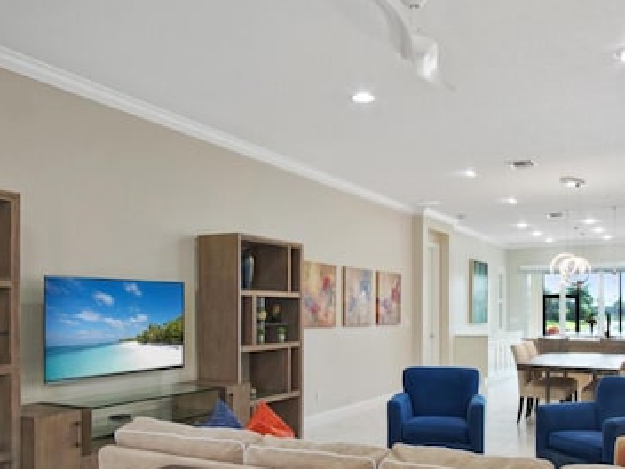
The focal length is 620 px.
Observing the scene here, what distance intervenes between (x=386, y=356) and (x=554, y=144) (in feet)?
12.2

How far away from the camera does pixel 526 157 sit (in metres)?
5.84

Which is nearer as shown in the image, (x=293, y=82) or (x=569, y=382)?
(x=293, y=82)

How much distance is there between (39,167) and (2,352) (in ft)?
3.89

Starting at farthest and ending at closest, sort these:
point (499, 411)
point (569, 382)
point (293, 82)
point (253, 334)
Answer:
point (499, 411), point (569, 382), point (253, 334), point (293, 82)

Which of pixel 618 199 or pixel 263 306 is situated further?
pixel 618 199

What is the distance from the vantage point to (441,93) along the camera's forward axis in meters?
4.26

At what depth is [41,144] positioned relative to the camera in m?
4.09

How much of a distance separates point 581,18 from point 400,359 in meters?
5.95

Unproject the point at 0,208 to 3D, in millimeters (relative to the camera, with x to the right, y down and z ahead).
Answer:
(-1673, -126, 3576)

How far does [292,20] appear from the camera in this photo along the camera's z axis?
3.32m

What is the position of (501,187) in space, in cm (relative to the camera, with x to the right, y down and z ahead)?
(225, -56, 726)

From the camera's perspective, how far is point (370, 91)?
4.28 metres

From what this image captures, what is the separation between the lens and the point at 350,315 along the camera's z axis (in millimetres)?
7219

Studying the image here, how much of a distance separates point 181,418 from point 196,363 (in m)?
0.62

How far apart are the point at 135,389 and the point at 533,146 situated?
388 centimetres

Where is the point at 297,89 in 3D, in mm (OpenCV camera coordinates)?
(-89, -962, 4306)

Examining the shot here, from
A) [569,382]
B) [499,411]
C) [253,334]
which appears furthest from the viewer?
[499,411]

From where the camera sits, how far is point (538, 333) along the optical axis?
13.6 metres

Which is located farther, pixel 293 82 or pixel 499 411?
pixel 499 411

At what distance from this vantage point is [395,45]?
10.6 feet

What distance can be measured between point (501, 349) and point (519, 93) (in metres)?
8.81

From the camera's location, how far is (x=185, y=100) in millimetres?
4621
